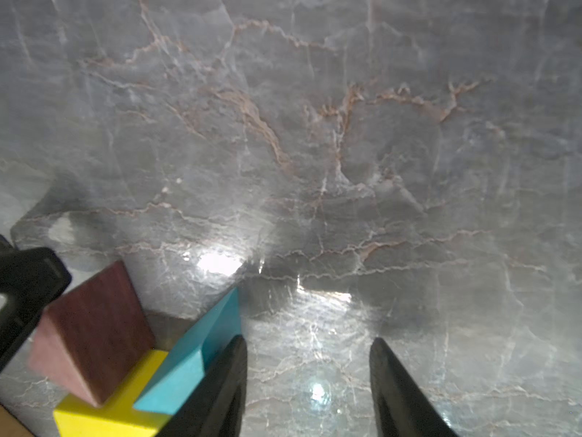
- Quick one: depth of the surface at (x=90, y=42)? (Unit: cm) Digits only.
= 8.1
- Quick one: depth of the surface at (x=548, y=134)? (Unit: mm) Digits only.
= 69
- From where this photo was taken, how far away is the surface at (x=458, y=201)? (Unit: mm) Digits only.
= 79
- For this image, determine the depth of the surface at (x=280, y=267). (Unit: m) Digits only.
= 0.097
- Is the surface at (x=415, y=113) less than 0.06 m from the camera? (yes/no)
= No.
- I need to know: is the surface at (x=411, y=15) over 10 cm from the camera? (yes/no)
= No.
